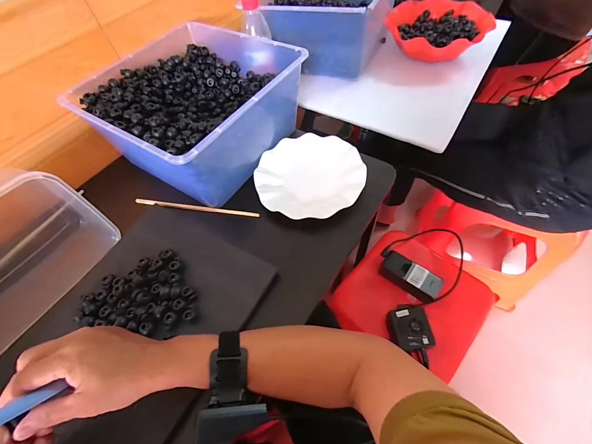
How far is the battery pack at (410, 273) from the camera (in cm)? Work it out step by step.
Edges: (382, 260), (438, 295)
True size ≈ 15.1 cm
Apparent size = sqrt((438 - 382)^2 + (295 - 260)^2) = 66 px
Focal length ≈ 270 px
Depth = focal length * true size / apparent size = 270 * 15.1 / 66 = 61.8 cm
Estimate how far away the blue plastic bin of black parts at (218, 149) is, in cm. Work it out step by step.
Edges: (84, 80), (230, 198)
True size ≈ 34.0 cm
Apparent size = sqrt((230 - 84)^2 + (198 - 80)^2) = 188 px
Depth = focal length * true size / apparent size = 270 * 34.0 / 188 = 48.8 cm
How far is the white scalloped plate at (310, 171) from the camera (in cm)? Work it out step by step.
Edges: (253, 176), (367, 176)
True size ≈ 19.8 cm
Apparent size = 367 - 253 = 114 px
Depth = focal length * true size / apparent size = 270 * 19.8 / 114 = 46.9 cm
